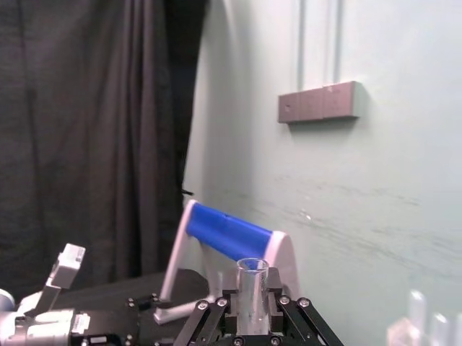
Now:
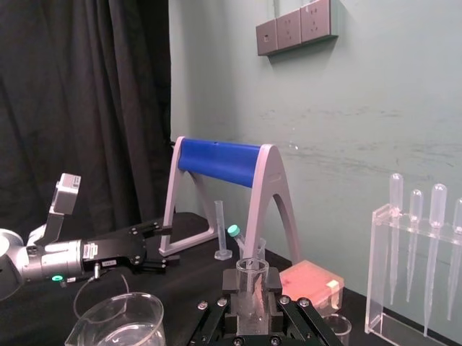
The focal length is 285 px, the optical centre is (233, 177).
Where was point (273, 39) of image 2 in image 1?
[295, 110]
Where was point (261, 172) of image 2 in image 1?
[271, 262]
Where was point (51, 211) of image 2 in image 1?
[48, 284]
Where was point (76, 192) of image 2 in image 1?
[77, 266]
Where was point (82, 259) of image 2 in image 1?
[71, 334]
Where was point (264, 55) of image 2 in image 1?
[284, 123]
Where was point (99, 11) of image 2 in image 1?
[134, 66]
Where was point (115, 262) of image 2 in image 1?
[105, 339]
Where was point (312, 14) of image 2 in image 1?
[335, 94]
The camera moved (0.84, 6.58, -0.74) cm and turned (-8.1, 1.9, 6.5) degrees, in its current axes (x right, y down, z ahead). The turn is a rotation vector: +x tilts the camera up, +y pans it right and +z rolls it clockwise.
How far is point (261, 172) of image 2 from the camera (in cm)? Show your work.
Match in image 1: (271, 262)
Lens distortion: small
Without the rotation = (271, 262) rotated by (8.1, -1.9, -6.5) degrees = (267, 215)
Disparity in y = 215 - 172 = 43 px
Pixels from centre = 215 - 177 = 38 px
Depth = (focal length * move down - pixels from centre * move ahead) / disparity = (285 * 6.58 - 38 * (-0.74)) / 43 = (1875.3 - (-28.12)) / 43 = 1903.42 / 43 = 44.3 cm
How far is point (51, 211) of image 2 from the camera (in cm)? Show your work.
Match in image 1: (48, 284)
Lens distortion: small
Without the rotation = (48, 284) rotated by (8.1, -1.9, -6.5) degrees = (54, 262)
Disparity in y = 262 - 211 = 51 px
Pixels from centre = 262 - 177 = 85 px
Depth = (focal length * move down - pixels from centre * move ahead) / disparity = (285 * 6.58 - 85 * (-0.74)) / 51 = (1875.3 - (-62.9)) / 51 = 1938.2 / 51 = 38.0 cm
